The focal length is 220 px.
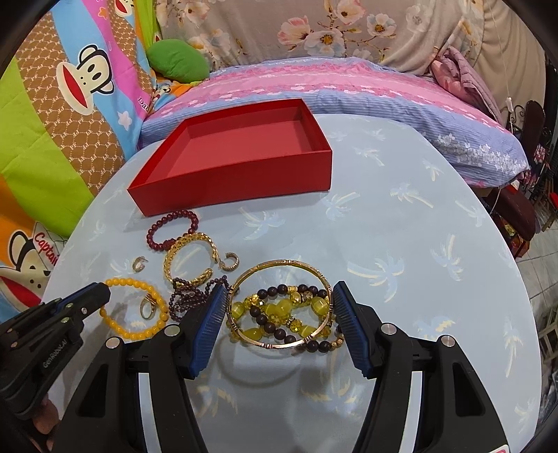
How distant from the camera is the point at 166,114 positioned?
1.583ft

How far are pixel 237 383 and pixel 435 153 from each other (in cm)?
41.5

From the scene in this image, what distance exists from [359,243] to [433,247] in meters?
0.08

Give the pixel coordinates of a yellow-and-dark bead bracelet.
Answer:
[283, 314]

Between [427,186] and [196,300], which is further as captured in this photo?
[427,186]

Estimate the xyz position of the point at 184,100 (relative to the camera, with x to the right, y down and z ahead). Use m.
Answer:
(-0.309, -0.434, 0.552)

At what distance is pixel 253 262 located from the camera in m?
0.19

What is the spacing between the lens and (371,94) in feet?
1.38

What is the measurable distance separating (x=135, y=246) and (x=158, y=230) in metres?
0.04

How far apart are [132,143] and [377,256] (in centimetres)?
60.0

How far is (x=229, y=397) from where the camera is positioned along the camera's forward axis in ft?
0.38

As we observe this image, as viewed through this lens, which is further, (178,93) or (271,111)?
(178,93)

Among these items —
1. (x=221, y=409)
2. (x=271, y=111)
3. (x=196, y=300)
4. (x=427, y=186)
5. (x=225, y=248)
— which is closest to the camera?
(x=221, y=409)

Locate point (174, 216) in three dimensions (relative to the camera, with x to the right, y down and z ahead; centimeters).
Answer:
(-12.6, -2.2, 23.6)

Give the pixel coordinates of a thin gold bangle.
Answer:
[280,268]

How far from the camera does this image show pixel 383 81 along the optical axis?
22.86 inches

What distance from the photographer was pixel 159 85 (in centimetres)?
63.2

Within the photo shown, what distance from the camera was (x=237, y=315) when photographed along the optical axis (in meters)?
0.15

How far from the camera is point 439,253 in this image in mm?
166
